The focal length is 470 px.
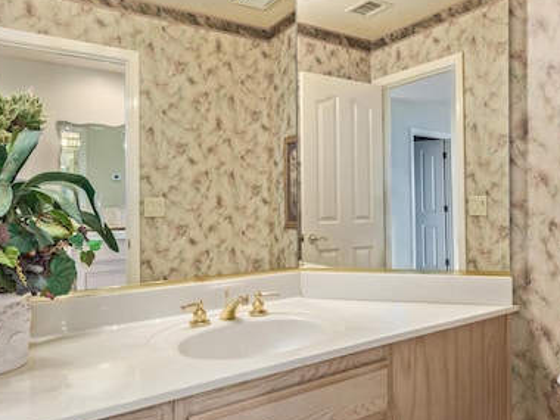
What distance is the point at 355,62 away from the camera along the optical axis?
1728 millimetres

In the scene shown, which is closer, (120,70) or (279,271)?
(120,70)

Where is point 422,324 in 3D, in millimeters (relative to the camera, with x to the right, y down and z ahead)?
(406, 326, 1304)

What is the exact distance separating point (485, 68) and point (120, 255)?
4.43 feet

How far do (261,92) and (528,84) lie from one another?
0.93 m

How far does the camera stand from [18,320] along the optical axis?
106 centimetres

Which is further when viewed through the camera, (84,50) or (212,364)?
(84,50)

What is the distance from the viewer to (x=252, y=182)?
1711 millimetres

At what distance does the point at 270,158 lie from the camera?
5.71 ft

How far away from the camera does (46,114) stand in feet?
4.40

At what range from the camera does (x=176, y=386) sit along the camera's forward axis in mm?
948

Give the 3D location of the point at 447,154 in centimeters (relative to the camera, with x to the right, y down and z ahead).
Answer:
(60, -20, 161)

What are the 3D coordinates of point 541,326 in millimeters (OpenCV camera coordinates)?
(863, 383, 1479)

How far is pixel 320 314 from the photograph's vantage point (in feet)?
4.94

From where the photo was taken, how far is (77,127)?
54.7 inches

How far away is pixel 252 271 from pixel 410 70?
0.93 meters

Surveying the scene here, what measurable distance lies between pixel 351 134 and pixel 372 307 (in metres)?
0.63

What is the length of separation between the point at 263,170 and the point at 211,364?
2.71 ft

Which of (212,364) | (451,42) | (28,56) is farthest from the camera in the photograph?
(451,42)

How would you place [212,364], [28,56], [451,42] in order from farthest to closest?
[451,42] → [28,56] → [212,364]

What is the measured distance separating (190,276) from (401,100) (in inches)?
37.9

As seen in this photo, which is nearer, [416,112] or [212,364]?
[212,364]

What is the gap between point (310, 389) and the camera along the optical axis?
113 centimetres
